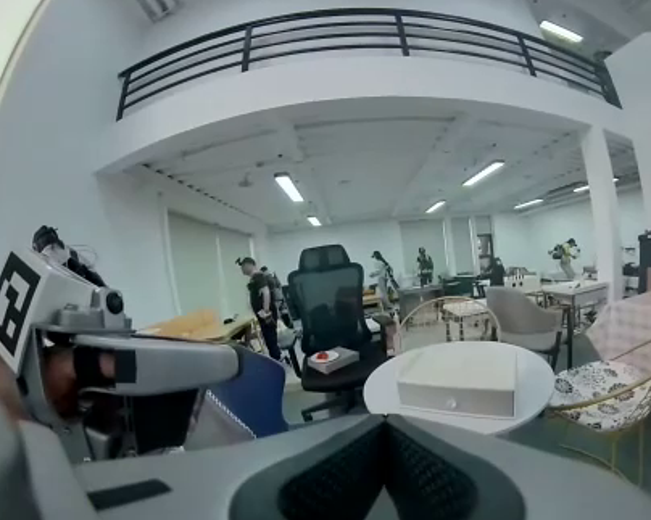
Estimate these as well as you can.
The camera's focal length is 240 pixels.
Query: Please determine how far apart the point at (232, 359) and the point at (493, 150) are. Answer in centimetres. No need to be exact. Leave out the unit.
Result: 447
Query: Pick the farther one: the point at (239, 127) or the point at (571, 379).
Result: point at (239, 127)
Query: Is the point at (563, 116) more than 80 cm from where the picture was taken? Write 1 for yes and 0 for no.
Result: 1
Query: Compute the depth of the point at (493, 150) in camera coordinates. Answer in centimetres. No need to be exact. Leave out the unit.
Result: 320
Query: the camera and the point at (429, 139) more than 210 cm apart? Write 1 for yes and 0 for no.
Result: 1
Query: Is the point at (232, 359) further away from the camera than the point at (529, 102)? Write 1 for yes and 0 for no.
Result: 0
